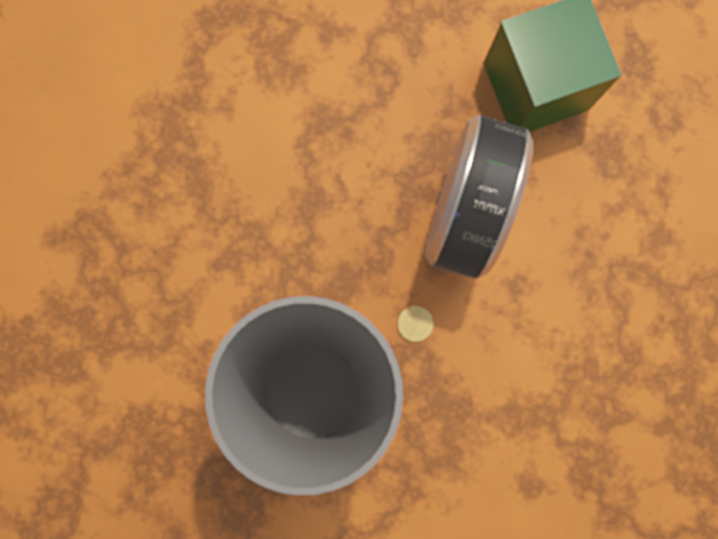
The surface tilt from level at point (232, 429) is 83 degrees.
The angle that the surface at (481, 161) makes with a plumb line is 82 degrees.
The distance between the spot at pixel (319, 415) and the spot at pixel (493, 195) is 16.3 centimeters.
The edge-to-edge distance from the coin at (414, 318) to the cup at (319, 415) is 3.2 centimeters.
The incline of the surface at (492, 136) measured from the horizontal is 32 degrees.
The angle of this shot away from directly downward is 9 degrees.
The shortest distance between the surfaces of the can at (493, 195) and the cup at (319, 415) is 6.0 centimeters.
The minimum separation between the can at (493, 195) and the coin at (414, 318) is 3.1 centimeters.
